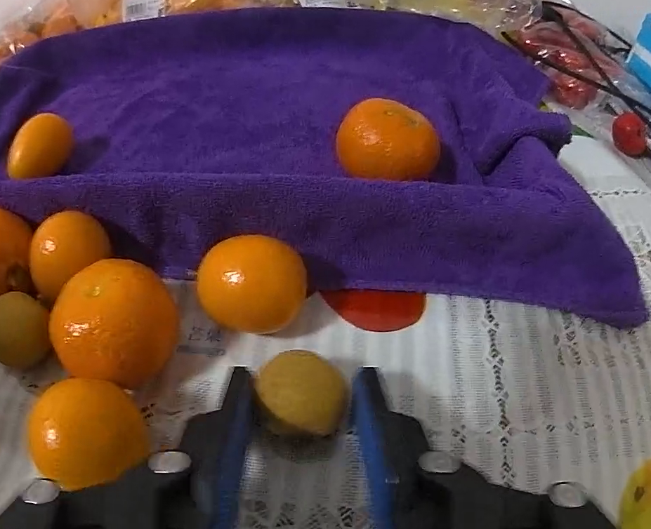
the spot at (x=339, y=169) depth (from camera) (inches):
7
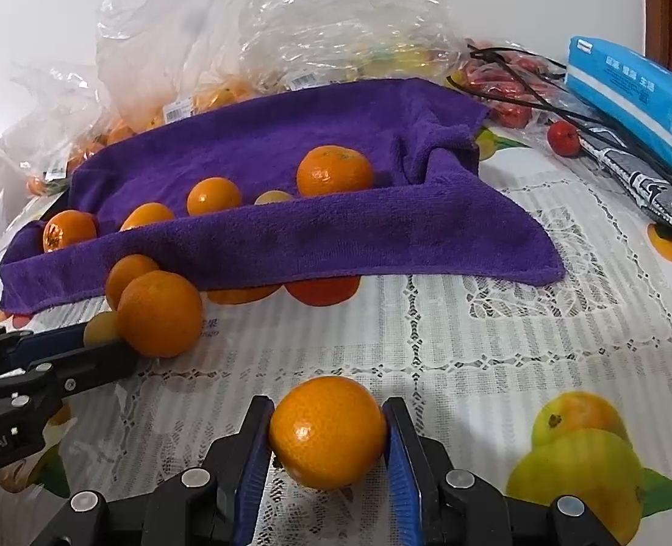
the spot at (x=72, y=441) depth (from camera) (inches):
5
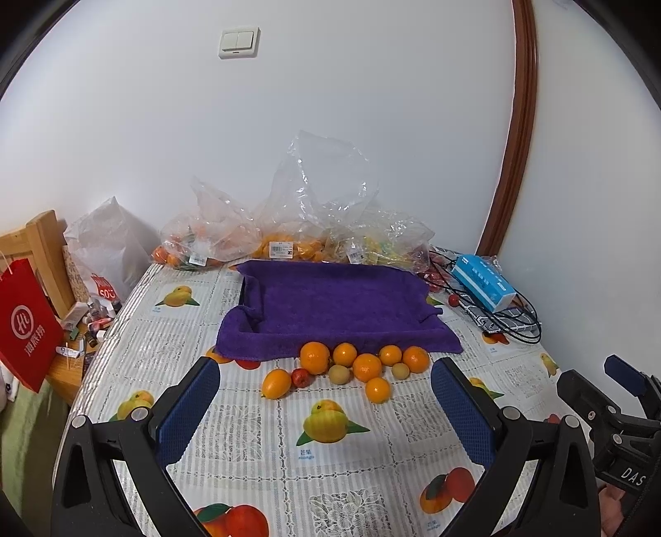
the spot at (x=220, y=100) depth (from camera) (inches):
17
